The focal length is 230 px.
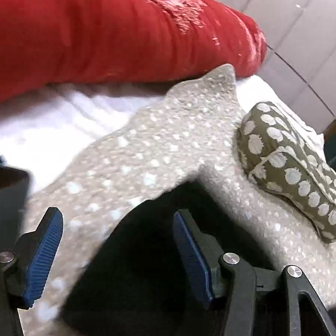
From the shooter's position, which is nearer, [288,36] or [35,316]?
[35,316]

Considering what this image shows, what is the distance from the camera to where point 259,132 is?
42.3 centimetres

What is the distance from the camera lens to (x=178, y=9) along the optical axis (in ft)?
1.174

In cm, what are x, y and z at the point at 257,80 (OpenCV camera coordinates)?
(51.3, -46.5, 114.2)

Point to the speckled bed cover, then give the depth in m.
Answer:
[150, 154], 0.307 m

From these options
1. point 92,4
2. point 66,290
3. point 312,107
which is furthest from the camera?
point 312,107

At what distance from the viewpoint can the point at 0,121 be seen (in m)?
0.212

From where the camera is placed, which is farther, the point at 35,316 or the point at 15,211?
the point at 15,211

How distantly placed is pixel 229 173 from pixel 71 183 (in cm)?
28.5

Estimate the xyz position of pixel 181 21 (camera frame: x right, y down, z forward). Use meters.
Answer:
(0.036, -0.253, 0.347)

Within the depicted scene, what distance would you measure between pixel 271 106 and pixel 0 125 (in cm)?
52.4

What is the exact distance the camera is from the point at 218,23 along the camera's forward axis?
468 millimetres

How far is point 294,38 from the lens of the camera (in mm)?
1564

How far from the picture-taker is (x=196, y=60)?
41.9cm

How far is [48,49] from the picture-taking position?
0.605 ft

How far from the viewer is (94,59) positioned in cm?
25.2

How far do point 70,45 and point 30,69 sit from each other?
0.052 metres

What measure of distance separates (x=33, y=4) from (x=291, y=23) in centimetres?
213.9
